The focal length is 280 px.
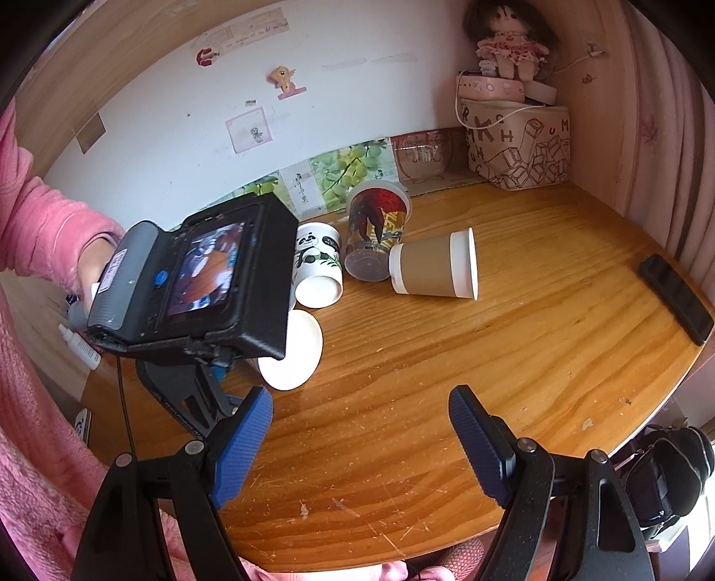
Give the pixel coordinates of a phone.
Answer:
(677, 295)

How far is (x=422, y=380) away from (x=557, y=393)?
12.3 cm

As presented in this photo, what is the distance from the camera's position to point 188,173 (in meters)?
0.40

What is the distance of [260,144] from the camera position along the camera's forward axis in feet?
1.33

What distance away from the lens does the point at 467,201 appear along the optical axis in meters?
0.41

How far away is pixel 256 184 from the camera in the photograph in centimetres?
45.7

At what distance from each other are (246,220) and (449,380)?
197mm

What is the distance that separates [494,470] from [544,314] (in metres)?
0.23

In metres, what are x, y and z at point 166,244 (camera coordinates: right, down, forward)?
(-0.126, -0.046, 0.141)

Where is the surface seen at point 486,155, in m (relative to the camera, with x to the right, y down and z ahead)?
(0.230, -0.295, 0.408)

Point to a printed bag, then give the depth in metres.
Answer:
(519, 148), 0.352 metres

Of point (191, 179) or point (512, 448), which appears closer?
point (512, 448)

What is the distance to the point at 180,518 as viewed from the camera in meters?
0.04

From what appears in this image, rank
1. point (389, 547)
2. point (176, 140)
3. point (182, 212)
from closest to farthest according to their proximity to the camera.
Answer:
point (389, 547) → point (176, 140) → point (182, 212)

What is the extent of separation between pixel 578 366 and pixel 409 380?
0.16 meters

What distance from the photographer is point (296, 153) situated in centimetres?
43.6

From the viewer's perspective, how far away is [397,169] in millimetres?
497

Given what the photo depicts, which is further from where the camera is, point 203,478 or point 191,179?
point 191,179

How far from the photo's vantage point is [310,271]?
11.24 inches
